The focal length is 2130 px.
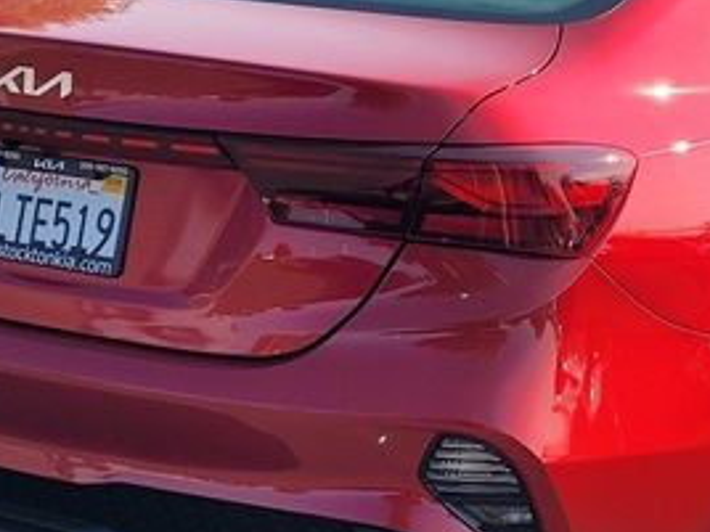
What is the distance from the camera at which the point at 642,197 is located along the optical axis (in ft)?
10.9

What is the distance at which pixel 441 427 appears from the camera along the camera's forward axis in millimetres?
3192

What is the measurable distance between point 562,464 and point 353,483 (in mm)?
319

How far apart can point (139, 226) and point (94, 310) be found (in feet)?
0.50

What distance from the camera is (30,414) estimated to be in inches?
136

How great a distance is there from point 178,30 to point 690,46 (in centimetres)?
87

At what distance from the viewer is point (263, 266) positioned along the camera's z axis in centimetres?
328

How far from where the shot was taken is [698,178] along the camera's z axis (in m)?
3.44

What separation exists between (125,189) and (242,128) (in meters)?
0.23

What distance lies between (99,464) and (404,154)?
2.30 feet

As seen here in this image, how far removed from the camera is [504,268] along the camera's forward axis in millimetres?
3205

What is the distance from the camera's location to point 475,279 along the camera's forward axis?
320 centimetres

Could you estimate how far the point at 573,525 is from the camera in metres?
3.28

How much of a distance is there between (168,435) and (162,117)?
0.49m

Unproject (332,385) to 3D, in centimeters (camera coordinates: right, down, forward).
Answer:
(-3, 18, 324)

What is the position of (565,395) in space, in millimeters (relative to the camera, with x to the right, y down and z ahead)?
(320, 198, 3229)

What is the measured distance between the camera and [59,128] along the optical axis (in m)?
3.43

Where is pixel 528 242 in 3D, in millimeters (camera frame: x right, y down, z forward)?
(263, -36, 3216)
